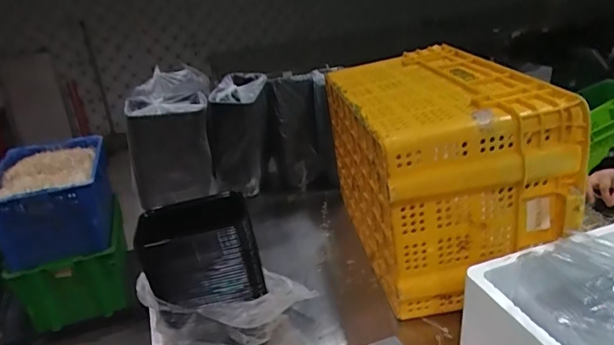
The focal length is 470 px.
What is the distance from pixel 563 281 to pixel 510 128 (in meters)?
0.251

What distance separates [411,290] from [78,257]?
1409mm

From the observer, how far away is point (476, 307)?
659mm

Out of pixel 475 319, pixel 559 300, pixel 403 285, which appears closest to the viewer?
pixel 559 300

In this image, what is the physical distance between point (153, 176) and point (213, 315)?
516mm

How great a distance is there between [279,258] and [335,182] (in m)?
0.421

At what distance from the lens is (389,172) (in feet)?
2.430

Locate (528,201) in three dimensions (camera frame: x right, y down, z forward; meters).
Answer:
(0.367, 0.048, 0.781)

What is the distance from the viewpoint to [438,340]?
0.823 meters

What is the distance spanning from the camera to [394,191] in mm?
746

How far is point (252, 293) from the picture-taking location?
80.8cm

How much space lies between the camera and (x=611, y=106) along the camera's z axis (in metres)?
2.015

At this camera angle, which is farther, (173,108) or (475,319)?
(173,108)

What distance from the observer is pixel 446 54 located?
114.8 cm

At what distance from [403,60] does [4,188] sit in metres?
1.485

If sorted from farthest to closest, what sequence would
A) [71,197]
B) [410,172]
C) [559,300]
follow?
[71,197], [410,172], [559,300]

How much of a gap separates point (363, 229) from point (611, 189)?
0.554 m

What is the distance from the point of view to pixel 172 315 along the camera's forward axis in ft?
2.586

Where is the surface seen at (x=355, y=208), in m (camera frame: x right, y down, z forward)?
(0.119, 0.088, 1.156)

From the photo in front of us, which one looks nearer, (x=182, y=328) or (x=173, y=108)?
(x=182, y=328)

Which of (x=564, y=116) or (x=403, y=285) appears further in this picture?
(x=403, y=285)

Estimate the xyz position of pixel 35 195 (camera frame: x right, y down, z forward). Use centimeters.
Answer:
(-92.7, 7.8, 160.7)

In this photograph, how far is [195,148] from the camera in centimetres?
111.5
